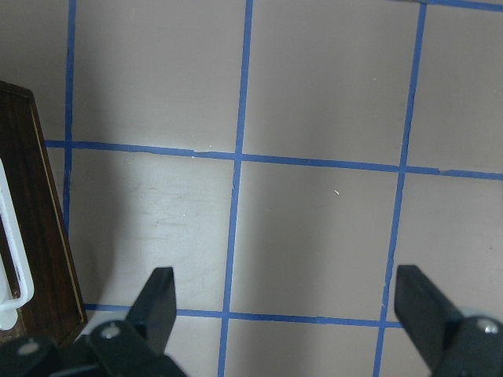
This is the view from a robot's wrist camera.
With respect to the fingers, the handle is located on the left.
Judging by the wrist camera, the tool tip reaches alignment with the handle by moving down.
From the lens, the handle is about 34 cm away.
